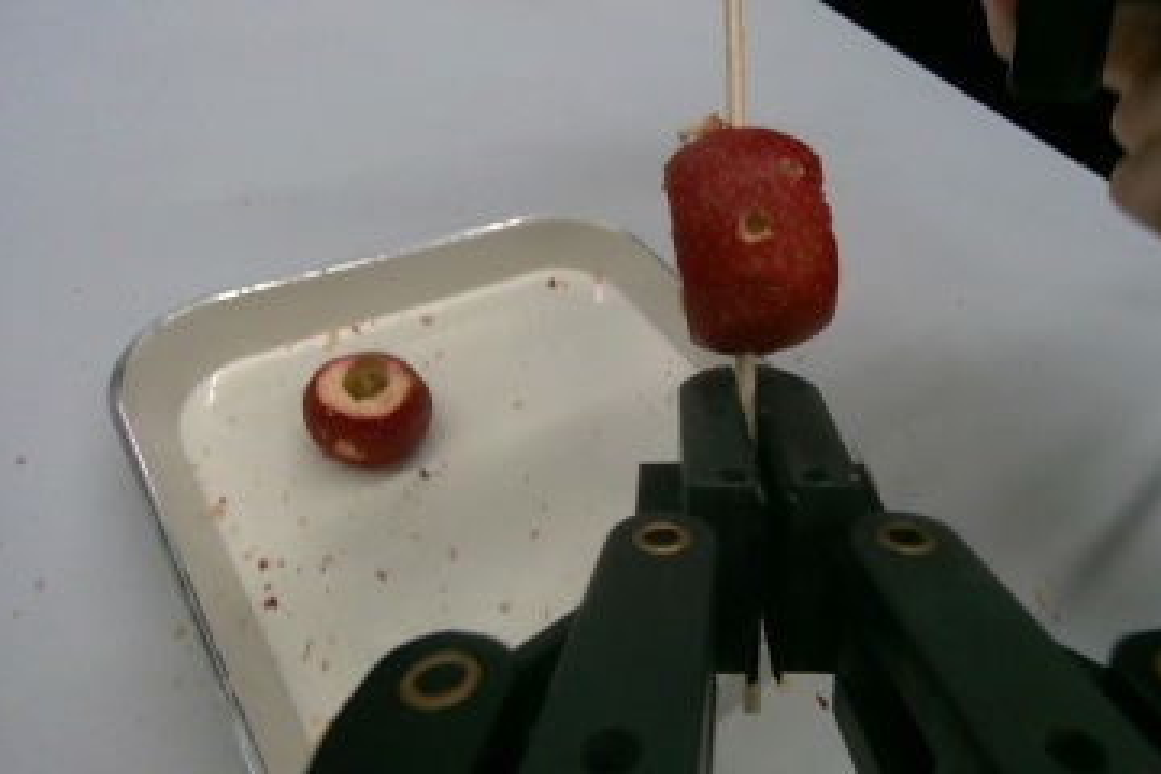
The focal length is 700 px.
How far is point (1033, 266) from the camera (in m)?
0.324
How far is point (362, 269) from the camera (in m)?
0.202
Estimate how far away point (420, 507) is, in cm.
17.0
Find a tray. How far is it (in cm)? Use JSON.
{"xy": [337, 559], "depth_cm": 15.7}
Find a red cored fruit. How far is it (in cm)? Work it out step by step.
Pixel: (369, 398)
Endpoints: (367, 353), (367, 466)
Size in the image = 466 − 353 = 113 px
Real size ≈ 2.9 cm
Depth = focal length × real size / size in the image = 700 × 2.9 / 113 = 18.0 cm
